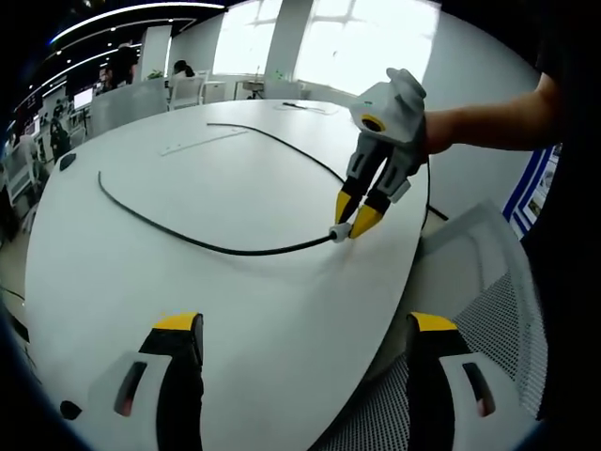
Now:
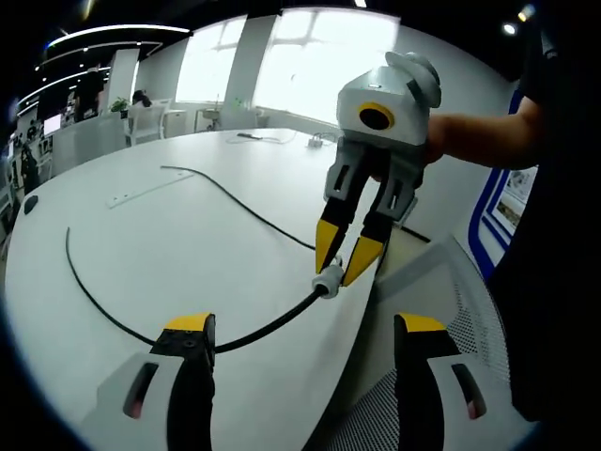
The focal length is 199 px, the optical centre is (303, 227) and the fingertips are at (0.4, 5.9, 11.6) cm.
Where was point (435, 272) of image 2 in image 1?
[474, 230]
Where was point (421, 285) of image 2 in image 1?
[462, 241]
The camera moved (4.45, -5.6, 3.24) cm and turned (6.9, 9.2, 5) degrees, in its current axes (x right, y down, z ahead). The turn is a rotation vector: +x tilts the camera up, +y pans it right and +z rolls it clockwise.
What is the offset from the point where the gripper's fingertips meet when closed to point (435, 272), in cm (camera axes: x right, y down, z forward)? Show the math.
Same point in image 1: (474, 230)
Lens distortion: too large to triangulate
Estimated depth ≈ 25.3 cm
Right of the camera ≈ 20.3 cm
Down from the camera ≈ 7.0 cm
Offset = (right, down, depth) - fingertips = (20.3, 7.0, 25.3) - (0.4, 5.9, 11.6) = (19.9, 1.1, 13.7) cm
Between the fingers? no
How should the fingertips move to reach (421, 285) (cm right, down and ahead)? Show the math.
Same point in image 1: (462, 241)
Lens distortion: too large to triangulate
Estimated depth ≈ 26.7 cm
Right of the camera ≈ 18.6 cm
Down from the camera ≈ 9.1 cm
Offset = (right, down, depth) - fingertips = (18.6, 9.1, 26.7) - (0.4, 5.9, 11.6) = (18.2, 3.2, 15.1) cm
Between the fingers? no
